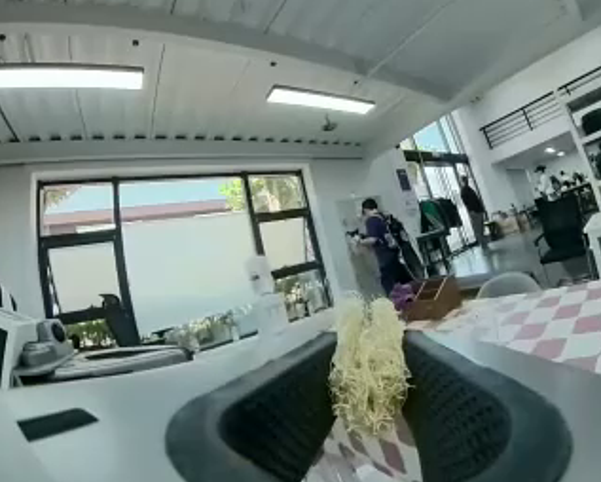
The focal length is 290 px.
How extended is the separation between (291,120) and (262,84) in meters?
0.899

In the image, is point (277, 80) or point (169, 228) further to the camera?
point (169, 228)

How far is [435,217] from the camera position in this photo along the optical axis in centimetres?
489.1

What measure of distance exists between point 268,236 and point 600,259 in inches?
151.99

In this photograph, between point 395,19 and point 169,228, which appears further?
point 169,228

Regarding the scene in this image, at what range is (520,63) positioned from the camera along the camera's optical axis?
2.273 metres

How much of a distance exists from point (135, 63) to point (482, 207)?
556.8cm

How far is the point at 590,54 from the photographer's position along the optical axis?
351.6 centimetres

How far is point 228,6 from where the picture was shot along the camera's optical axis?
5.452 ft

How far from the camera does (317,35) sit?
2070 mm

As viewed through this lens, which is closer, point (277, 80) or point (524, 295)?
point (524, 295)

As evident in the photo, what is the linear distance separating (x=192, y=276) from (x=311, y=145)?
2.554 meters

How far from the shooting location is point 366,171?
192.43 inches

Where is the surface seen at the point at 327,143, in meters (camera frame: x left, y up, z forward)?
(-0.396, 1.587, 4.496)

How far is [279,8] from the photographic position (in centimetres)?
173.9

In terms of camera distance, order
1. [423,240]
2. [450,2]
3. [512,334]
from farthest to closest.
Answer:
[423,240] → [450,2] → [512,334]

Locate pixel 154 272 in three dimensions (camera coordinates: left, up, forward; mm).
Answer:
(1794, -412, 3545)

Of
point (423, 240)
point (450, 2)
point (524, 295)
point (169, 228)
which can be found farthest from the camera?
point (423, 240)

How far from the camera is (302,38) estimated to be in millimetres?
2100

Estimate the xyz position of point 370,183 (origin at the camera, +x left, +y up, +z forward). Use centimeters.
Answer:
(-121.6, 101.0, 485.9)

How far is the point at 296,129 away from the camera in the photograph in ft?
12.644

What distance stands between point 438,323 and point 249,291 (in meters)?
3.304

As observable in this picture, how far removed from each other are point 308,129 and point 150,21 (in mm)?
2622
